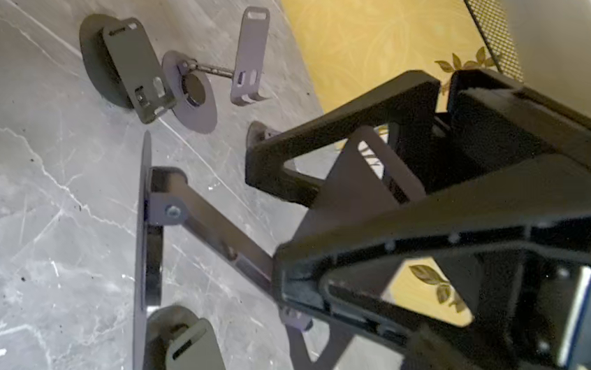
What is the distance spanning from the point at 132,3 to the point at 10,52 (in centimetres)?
16.5

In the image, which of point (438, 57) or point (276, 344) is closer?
point (276, 344)

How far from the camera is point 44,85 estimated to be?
289 mm

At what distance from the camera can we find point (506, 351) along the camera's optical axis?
0.153 m

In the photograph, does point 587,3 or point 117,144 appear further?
point 117,144

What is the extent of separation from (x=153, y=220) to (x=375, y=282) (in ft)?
0.223

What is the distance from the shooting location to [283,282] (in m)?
0.146

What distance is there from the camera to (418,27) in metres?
0.774

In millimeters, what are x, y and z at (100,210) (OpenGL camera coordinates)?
(-134, -19, -311)

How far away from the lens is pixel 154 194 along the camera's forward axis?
14.9 cm

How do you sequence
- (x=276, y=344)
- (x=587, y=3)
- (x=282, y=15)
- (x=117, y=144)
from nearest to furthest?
(x=587, y=3) < (x=117, y=144) < (x=276, y=344) < (x=282, y=15)

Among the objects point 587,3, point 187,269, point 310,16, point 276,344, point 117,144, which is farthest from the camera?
point 310,16

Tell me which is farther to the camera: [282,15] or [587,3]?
[282,15]

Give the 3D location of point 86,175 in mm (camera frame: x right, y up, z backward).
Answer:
(-143, 4, -307)

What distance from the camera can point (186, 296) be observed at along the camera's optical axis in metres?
0.371

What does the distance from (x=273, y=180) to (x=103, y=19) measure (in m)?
0.257

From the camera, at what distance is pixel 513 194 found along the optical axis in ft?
0.455

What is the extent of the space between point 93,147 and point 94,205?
1.58 inches

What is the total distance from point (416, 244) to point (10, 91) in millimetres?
251

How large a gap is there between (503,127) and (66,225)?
0.787 feet

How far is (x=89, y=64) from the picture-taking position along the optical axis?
0.333 metres

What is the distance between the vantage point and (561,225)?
13.8cm

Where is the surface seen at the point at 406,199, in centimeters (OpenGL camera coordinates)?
(3.3, -0.3, -17.2)
